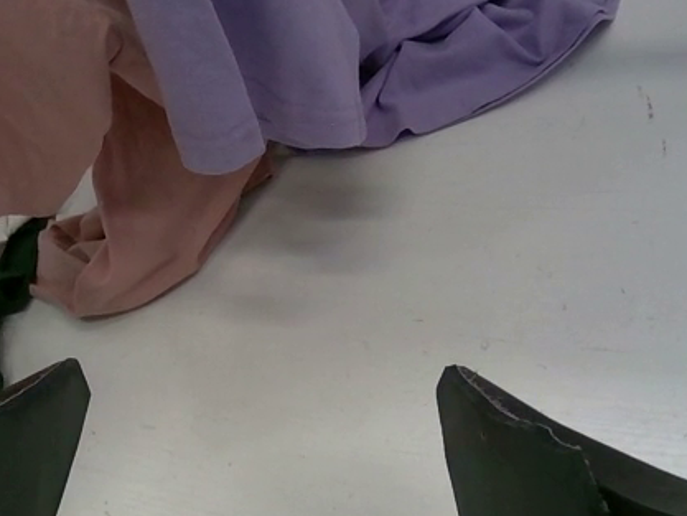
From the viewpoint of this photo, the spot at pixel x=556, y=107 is 45.2 cm away.
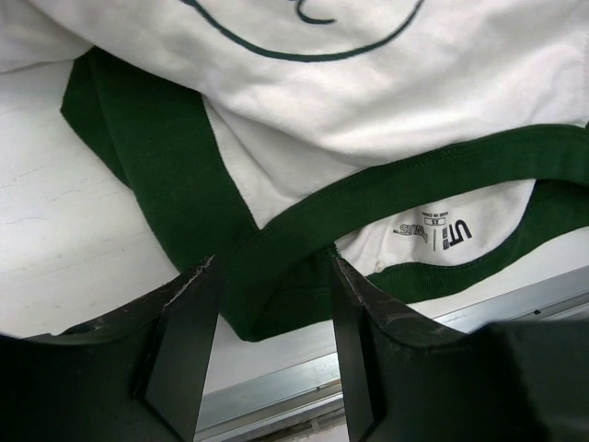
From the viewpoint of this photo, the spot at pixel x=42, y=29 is 11.8 cm away.
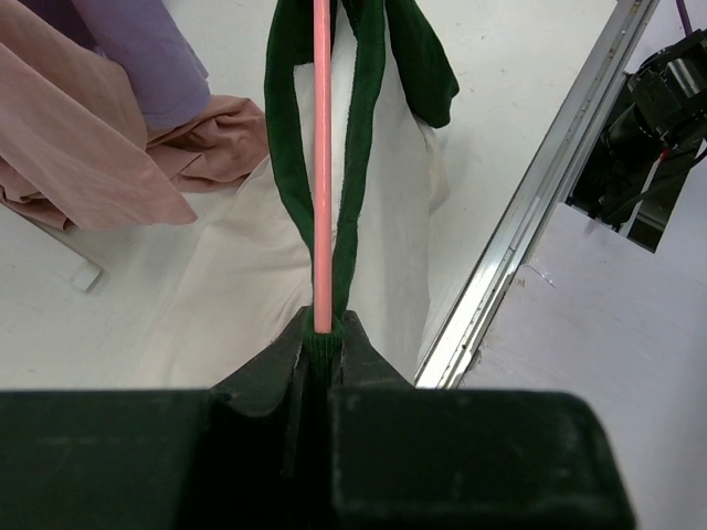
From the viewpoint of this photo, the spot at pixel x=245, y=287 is 47.3 cm away.
